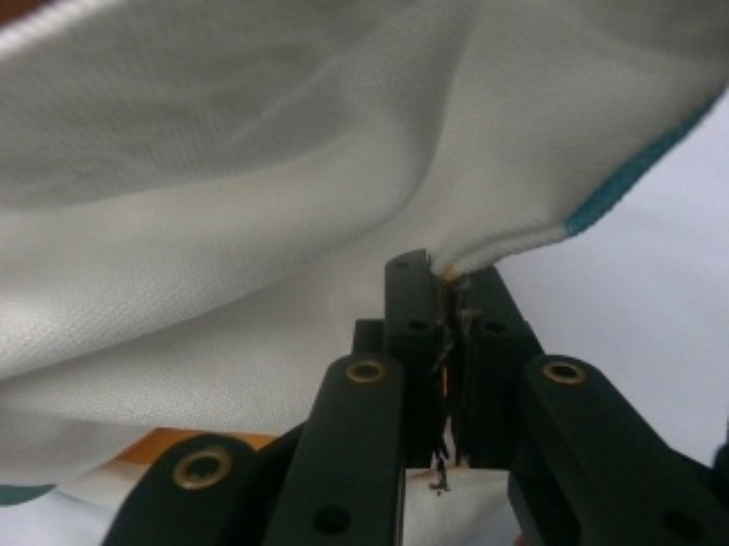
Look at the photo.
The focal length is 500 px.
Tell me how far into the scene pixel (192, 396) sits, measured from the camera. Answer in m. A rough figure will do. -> Around 0.15 m
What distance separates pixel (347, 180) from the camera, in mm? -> Around 131 mm
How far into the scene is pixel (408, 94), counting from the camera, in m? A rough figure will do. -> Around 0.10 m
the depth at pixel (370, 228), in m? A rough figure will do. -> Around 0.14 m
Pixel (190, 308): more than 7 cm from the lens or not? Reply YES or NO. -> YES
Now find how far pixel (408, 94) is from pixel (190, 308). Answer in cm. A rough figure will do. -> Around 7 cm
